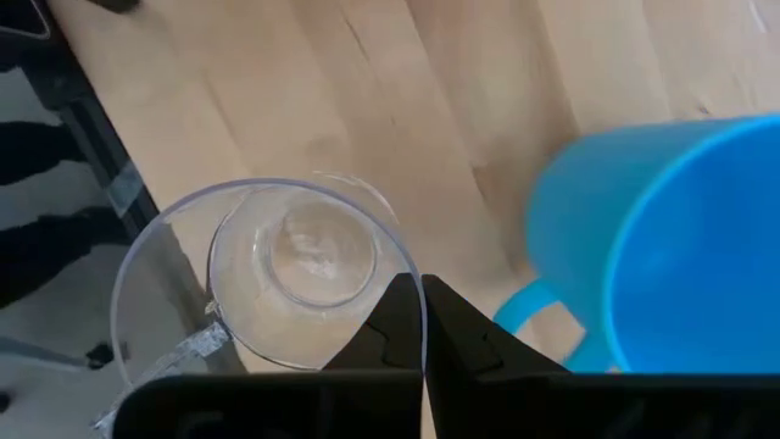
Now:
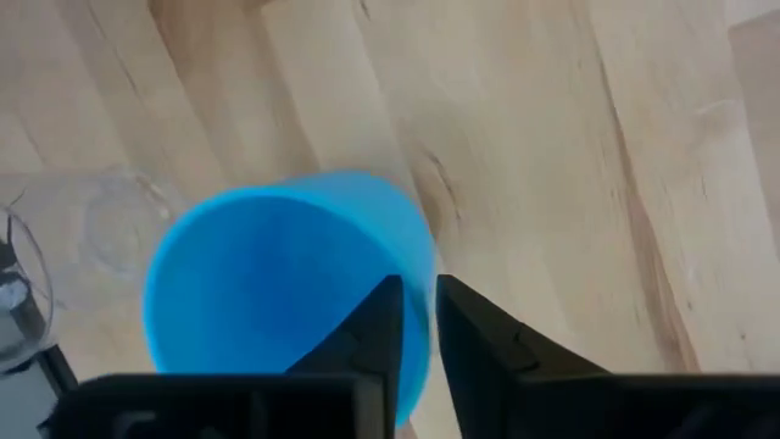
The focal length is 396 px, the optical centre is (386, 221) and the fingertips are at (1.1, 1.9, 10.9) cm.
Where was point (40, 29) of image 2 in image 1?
out of view
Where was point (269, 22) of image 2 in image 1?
out of view
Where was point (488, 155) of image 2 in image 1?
[762, 100]
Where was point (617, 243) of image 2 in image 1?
out of view
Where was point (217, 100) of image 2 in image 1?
[464, 57]
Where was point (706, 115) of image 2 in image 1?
out of view
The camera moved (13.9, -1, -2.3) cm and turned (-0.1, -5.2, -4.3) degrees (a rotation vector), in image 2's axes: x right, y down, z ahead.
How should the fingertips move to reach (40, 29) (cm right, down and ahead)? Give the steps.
Match in image 1: out of view, so can't triangulate
Depth by eye ~ 20.1 cm
Right of the camera ~ -17.7 cm
Down from the camera ~ -9.9 cm
From the fingertips = (right, down, depth) - fingertips = (-17.7, -9.9, 20.1) - (1.1, 1.9, 10.9) = (-18.8, -11.8, 9.2) cm
Between the fingers? no
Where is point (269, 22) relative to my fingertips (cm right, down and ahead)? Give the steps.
Match in image 1: out of view, so can't triangulate
Depth by eye ~ 18.3 cm
Right of the camera = (x - centre x) * depth / focal length = (269 - 386) * 18.3 / 396 = -5.4 cm
Down from the camera = (y - centre y) * depth / focal length = (22 - 221) * 18.3 / 396 = -9.2 cm
From the fingertips = (right, down, depth) - fingertips = (-5.4, -9.2, 18.3) - (1.1, 1.9, 10.9) = (-6.5, -11.1, 7.4) cm
Between the fingers? no
